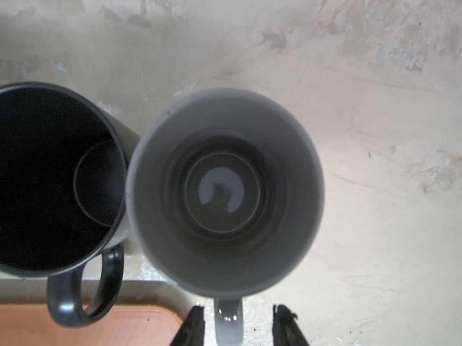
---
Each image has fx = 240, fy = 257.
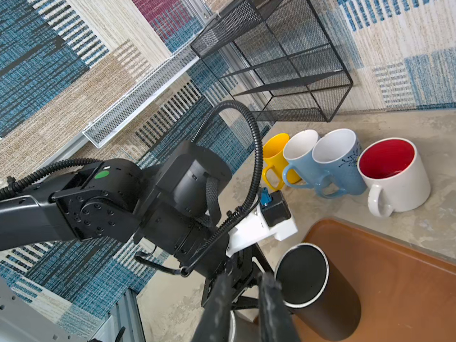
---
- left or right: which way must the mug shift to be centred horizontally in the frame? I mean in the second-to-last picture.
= right
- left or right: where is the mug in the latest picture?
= right
